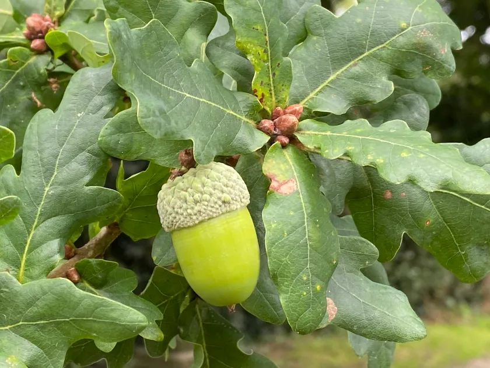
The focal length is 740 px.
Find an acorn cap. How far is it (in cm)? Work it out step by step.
Pixel: (200, 196)
Edge pixels: (158, 211), (242, 180)
Apparent size = sqrt((242 - 158)**2 + (211 - 180)**2) = 90 px
Real size ~ 2.0 cm
Distance = focal length * real size / apparent size = 740 * 2.0 / 90 = 16.4 cm
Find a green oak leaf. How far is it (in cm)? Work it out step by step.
Pixel: (299, 237)
Edge pixels: (287, 146), (310, 332)
Apparent size = sqrt((310 - 287)**2 + (332 - 146)**2) = 187 px
Real size ~ 3.9 cm
Distance = focal length * real size / apparent size = 740 * 3.9 / 187 = 15.4 cm
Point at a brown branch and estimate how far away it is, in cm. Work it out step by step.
Pixel: (89, 249)
Edge pixels: (48, 278), (118, 227)
Apparent size = sqrt((118 - 48)**2 + (278 - 227)**2) = 87 px
Real size ~ 2.2 cm
Distance = focal length * real size / apparent size = 740 * 2.2 / 87 = 18.7 cm
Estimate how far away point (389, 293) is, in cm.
17.5
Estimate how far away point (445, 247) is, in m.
0.190
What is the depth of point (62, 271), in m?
0.173
